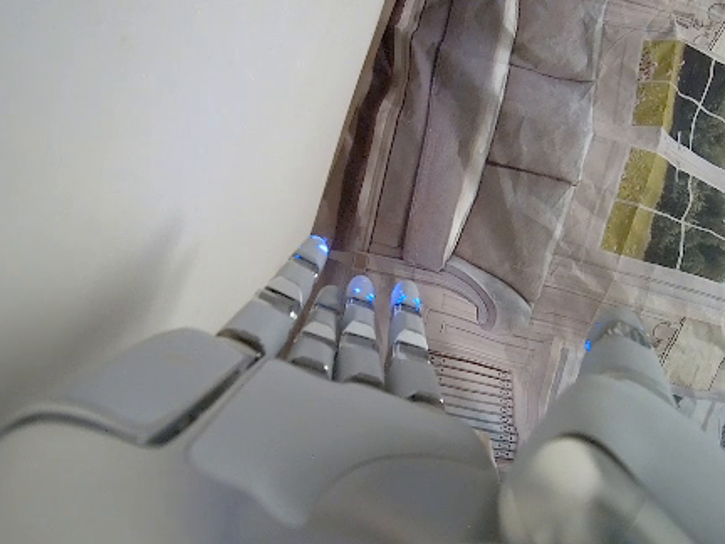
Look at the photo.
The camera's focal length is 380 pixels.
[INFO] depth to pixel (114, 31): 14 centimeters
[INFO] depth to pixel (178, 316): 26 centimeters
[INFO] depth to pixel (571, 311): 61 centimeters
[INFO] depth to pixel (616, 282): 57 centimeters
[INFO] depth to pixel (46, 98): 13 centimeters
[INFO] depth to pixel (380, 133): 62 centimeters
